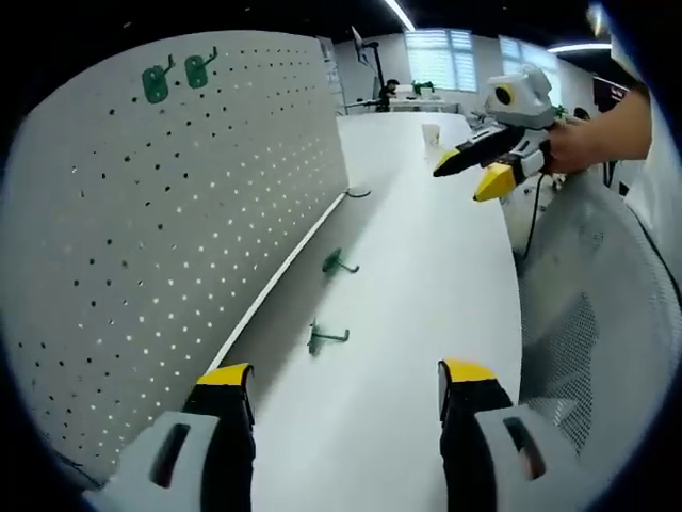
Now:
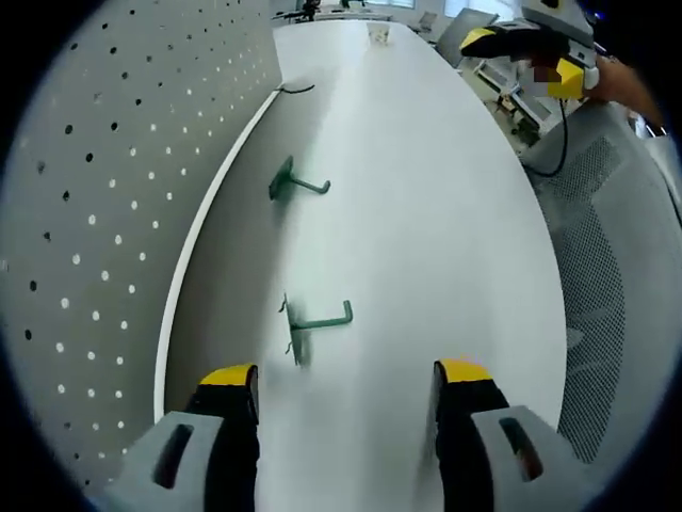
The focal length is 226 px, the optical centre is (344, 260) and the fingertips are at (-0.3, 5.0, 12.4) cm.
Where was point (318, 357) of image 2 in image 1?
[325, 360]
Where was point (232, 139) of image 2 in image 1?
[302, 234]
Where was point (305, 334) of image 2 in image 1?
[320, 342]
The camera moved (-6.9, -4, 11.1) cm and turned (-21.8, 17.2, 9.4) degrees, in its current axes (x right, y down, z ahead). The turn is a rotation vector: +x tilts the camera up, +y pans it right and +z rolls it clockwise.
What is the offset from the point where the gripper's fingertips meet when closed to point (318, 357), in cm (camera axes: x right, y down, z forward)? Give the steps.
Same point in image 1: (325, 360)
Lens distortion: small
With the camera's turn undone = (325, 360) rotated by (21.8, -17.2, -9.4) degrees = (267, 278)
Disparity in y = 278 - 357 = -79 px
Pixels from centre = 278 - 260 = 18 px
Depth = (focal length × move down - pixels from centre × move ahead) / disparity = (226 × (-4) - 18 × 11.1) / (-79) = (-904 - 199.8) / (-79) = -1103.8 / (-79) = 14.0 cm
Right of the camera ≈ -1.7 cm
Down from the camera ≈ 6.4 cm
From the fingertips = (right, down, depth) - fingertips = (-1.7, 6.4, 14.0) - (-0.3, 5.0, 12.4) = (-1.4, 1.4, 1.6) cm
Between the fingers? maybe
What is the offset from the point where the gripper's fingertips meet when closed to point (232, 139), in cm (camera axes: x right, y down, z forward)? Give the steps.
Same point in image 1: (302, 234)
Lens distortion: too large to triangulate
Estimated depth ≈ 20.2 cm
Right of the camera ≈ -12.3 cm
Down from the camera ≈ -13.4 cm
From the fingertips = (right, down, depth) - fingertips = (-12.3, -13.4, 20.2) - (-0.3, 5.0, 12.4) = (-12.0, -18.4, 7.8) cm
Between the fingers? no
